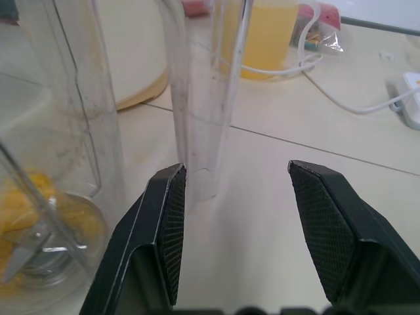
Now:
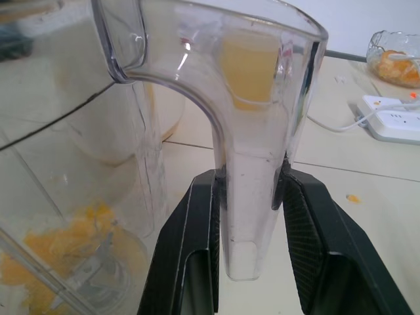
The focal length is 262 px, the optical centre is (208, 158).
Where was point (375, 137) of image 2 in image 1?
[408, 124]
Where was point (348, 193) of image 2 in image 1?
hidden
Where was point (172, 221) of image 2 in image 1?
on the gripper
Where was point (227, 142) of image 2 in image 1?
moved
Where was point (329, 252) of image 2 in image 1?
on the gripper
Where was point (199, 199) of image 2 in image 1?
on the gripper
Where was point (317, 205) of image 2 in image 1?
on the gripper
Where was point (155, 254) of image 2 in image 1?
on the gripper
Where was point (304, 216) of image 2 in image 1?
on the gripper
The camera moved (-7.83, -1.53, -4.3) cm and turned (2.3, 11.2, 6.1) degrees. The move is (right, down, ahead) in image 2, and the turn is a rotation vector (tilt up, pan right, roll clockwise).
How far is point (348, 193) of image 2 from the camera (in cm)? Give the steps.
In image 1: hidden, so can't triangulate
Depth by eye: about 28.7 cm
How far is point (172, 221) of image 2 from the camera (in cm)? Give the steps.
In image 1: it moves with the camera, so can't triangulate
Depth by eye: about 6.7 cm
